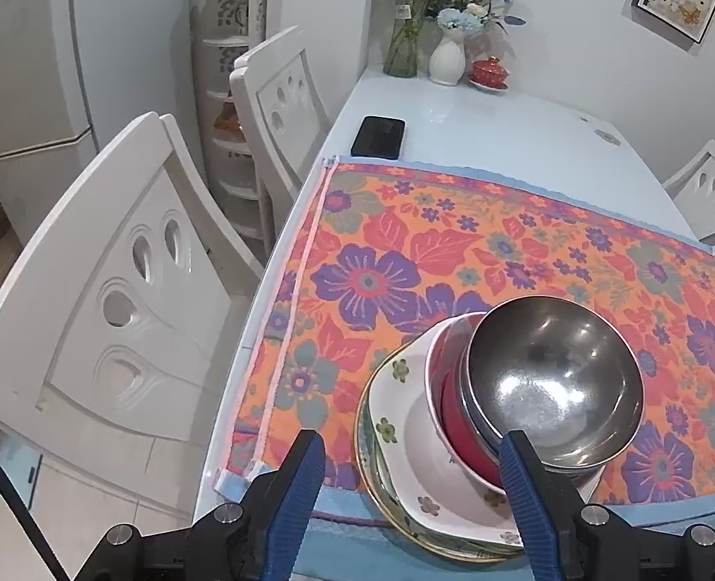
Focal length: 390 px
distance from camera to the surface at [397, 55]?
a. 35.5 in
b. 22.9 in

a

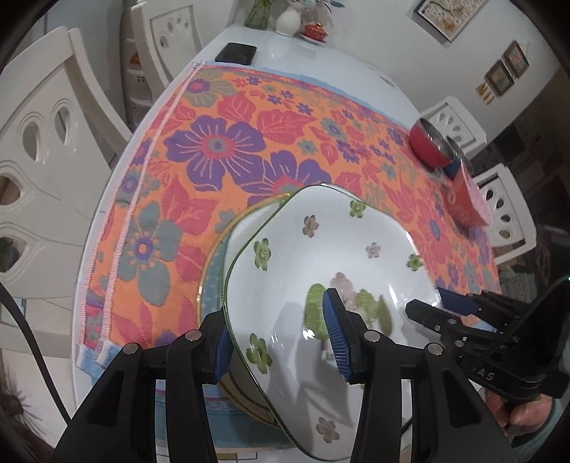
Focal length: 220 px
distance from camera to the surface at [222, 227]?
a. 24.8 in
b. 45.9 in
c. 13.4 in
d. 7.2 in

d

